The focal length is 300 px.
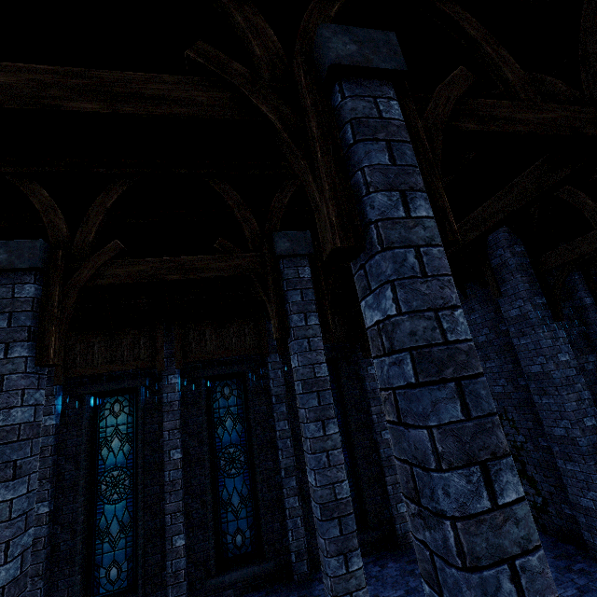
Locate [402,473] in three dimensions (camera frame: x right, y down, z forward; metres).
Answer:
(0.62, 1.04, 1.77)

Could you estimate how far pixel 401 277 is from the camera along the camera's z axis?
5.85 feet

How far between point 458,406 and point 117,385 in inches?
356

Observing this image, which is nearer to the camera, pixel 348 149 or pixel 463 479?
pixel 463 479

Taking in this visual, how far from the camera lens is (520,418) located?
27.7 feet

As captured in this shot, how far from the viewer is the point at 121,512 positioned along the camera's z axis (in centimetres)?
771

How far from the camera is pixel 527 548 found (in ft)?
4.67

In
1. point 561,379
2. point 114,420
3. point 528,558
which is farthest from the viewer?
point 114,420

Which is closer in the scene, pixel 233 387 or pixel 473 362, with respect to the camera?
pixel 473 362

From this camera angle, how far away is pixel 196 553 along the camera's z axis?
755 centimetres

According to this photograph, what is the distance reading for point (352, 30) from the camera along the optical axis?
89.9 inches

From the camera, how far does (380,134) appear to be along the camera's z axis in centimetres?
209

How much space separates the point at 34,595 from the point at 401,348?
10201 mm

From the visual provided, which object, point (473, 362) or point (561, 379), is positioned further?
point (561, 379)

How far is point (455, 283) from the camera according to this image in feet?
32.5

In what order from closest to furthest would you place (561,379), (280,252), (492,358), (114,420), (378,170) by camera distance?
1. (378,170)
2. (280,252)
3. (561,379)
4. (114,420)
5. (492,358)

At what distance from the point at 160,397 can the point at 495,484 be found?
8.75m

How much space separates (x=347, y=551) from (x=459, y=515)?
3.36m

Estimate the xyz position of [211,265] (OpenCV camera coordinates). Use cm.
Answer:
(-144, -55, 493)

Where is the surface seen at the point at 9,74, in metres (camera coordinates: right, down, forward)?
(-1.88, -1.46, 1.94)

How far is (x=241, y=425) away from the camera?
888 centimetres

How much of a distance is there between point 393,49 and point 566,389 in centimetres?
842

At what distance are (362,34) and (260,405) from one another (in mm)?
8610
